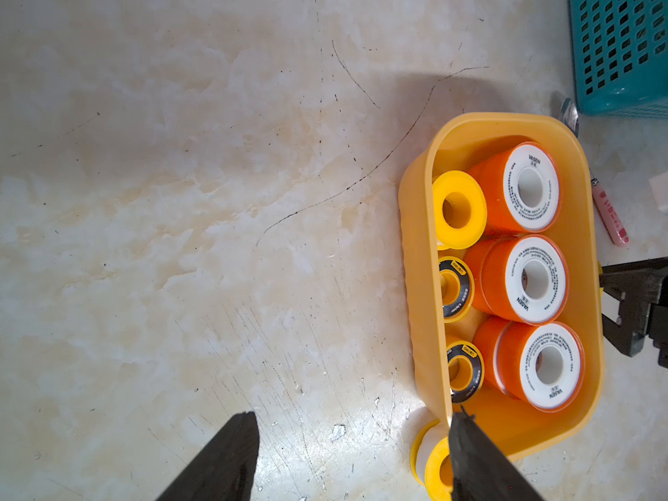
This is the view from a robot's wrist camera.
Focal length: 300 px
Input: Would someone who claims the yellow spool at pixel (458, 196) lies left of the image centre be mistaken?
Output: yes
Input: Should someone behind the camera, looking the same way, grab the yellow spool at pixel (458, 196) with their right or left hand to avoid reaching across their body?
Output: right
